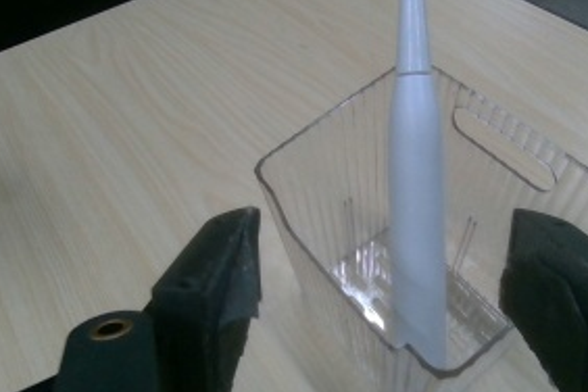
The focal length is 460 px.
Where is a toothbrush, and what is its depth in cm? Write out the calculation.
Pixel: (418, 209)
Endpoints: (388, 164), (442, 163)
Size in the image = sqrt((442 - 388)^2 + (164 - 163)^2) = 54 px
True size: about 2.3 cm
Depth = focal length * true size / size in the image = 460 * 2.3 / 54 = 19.6 cm
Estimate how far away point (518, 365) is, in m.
0.234
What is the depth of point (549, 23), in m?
0.404
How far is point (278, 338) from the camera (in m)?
0.248
